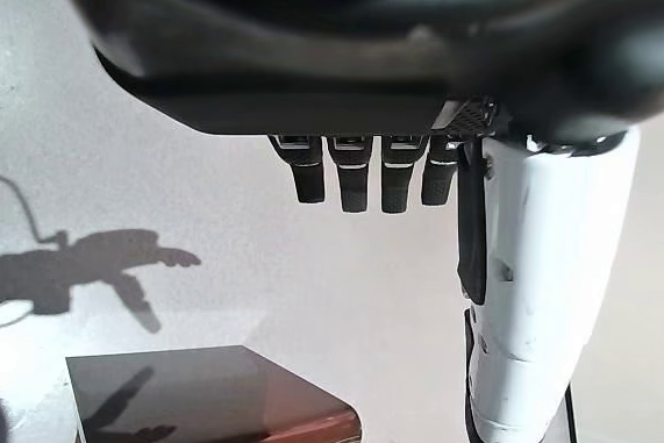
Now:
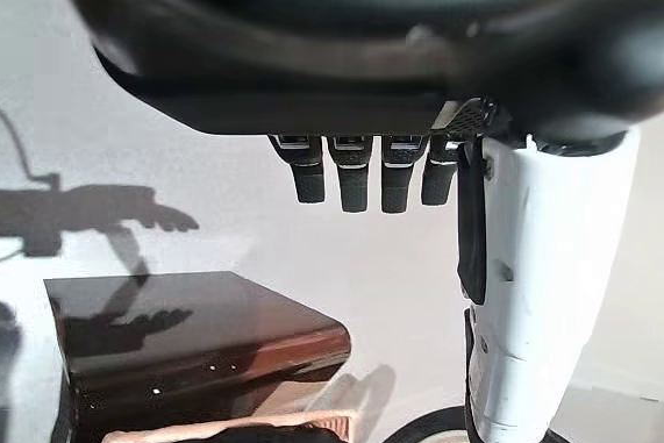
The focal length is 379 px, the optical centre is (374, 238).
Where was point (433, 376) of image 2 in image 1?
out of view
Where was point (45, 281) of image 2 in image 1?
[67, 359]
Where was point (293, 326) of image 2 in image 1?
[301, 410]
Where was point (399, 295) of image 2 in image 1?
[410, 368]
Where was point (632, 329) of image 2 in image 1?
[658, 402]
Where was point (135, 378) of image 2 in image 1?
out of view
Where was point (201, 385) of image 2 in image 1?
out of view
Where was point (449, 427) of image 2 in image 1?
out of view
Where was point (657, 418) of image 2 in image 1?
out of view
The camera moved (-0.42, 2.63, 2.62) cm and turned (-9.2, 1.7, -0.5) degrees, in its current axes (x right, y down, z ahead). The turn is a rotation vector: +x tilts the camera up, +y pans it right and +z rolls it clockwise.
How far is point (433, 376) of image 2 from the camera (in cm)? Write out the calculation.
In image 1: out of view, so can't triangulate
Depth ≈ 126.9 cm
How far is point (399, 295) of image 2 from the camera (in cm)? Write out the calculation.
In image 1: (410, 368)
Lens distortion: small
Corrected for the turn = (410, 368) rotated by (9.2, -1.7, 0.5) degrees = (397, 303)
Parallax in y = 303 - 295 = 8 px, too small to triangulate
Depth ≈ 114.1 cm
